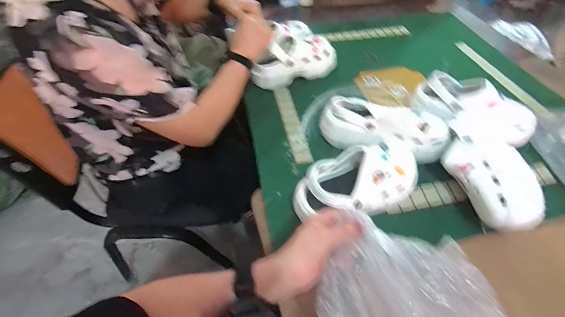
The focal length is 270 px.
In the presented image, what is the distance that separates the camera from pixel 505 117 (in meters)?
0.576

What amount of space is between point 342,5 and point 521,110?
2.758ft

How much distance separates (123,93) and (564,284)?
1096mm

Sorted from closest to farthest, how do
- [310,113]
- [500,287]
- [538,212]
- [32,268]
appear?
[538,212] < [310,113] < [500,287] < [32,268]

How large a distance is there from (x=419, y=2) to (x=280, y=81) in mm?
892

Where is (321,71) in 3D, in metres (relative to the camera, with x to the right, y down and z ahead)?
(0.114, -0.253, 0.783)

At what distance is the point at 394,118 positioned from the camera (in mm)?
561

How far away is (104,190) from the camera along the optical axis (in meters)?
0.733

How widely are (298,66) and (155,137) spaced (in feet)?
1.355

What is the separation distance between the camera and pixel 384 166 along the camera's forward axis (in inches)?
19.07

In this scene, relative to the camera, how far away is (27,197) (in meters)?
1.131

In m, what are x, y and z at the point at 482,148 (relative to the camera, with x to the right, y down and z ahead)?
(0.369, -0.018, 0.498)

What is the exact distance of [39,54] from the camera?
16.31 inches

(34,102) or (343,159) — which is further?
(34,102)

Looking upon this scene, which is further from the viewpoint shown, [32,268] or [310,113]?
[32,268]

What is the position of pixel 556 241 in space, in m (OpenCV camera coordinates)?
(0.757, 0.230, 0.744)

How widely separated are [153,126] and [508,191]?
24.95 inches

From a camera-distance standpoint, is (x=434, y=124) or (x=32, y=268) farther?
(x=32, y=268)

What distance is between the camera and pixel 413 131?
1.796ft

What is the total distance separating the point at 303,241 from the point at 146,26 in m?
0.551

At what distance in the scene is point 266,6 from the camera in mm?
1075

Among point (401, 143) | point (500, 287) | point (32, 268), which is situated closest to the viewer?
point (401, 143)

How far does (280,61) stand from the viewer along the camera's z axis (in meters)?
0.710
